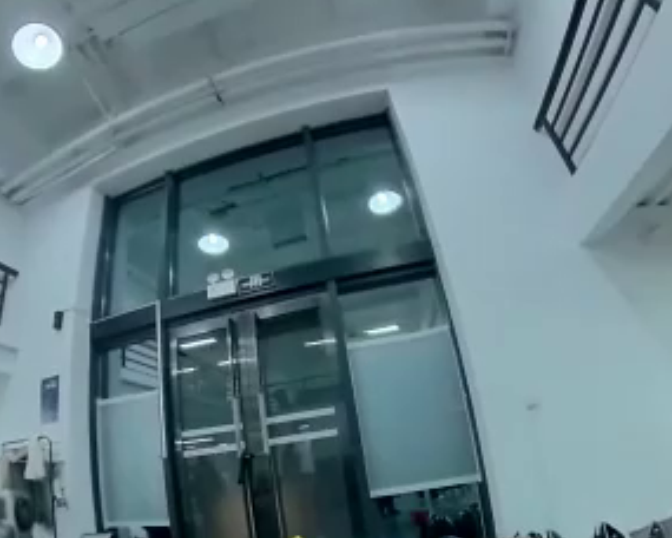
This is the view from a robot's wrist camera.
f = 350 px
Depth check: is pixel (300, 520) in front of pixel (90, 277) from the camera's point of view?
Answer:
yes
Depth check: is pixel (402, 142) in front of pixel (574, 515) from the camera's point of view?
Answer:
no
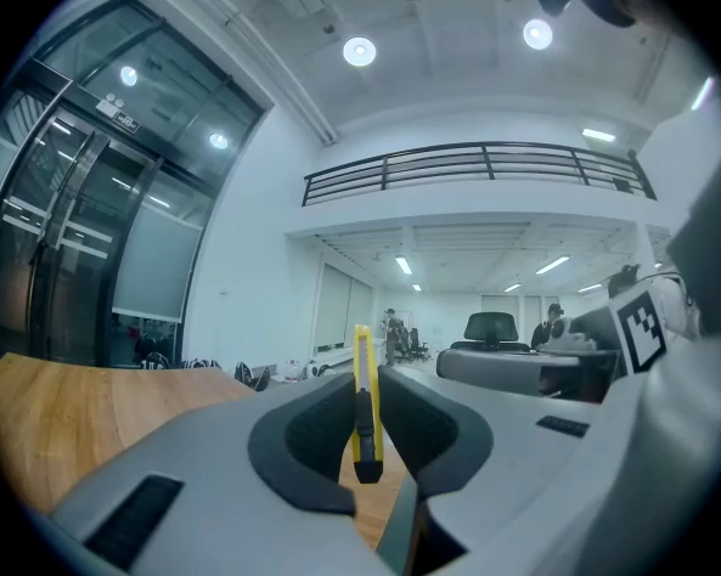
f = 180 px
Depth check: is pixel (298, 325) in front of pixel (303, 210) from the camera's point of view?
Answer:
no
Depth check: is pixel (507, 346) in front of pixel (351, 120) from the camera's point of view?
Answer:
yes
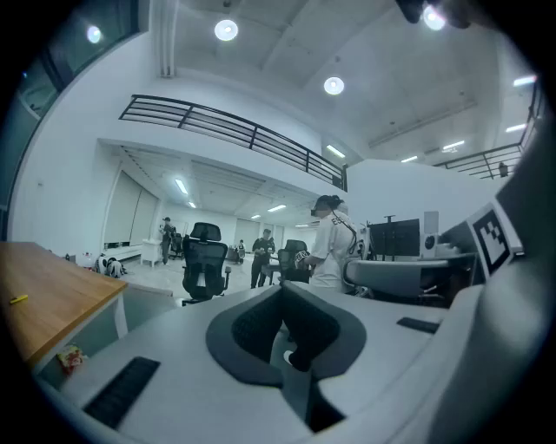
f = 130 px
Depth check: is pixel (203, 131) in front of pixel (315, 173) from the camera's point of view?
Answer:
yes
Depth check: is pixel (223, 196) in front of pixel (235, 149) from the camera's point of view?
Answer:
no
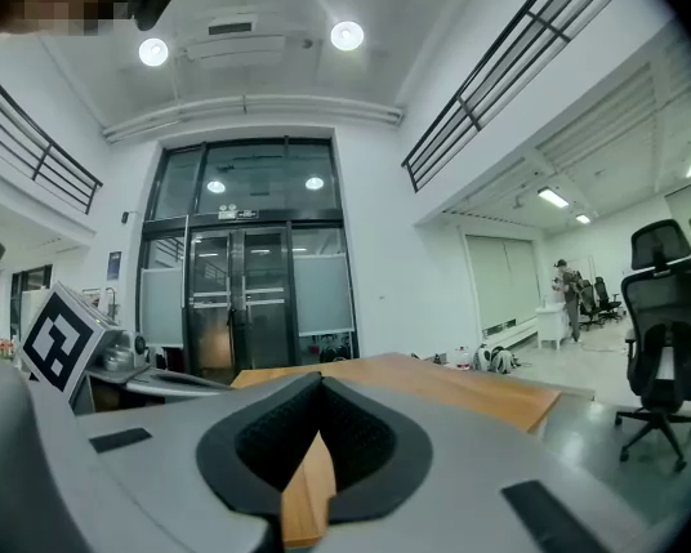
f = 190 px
Depth check: is pixel (478, 263) in front of pixel (191, 161) from the camera's point of view?
Answer:
no
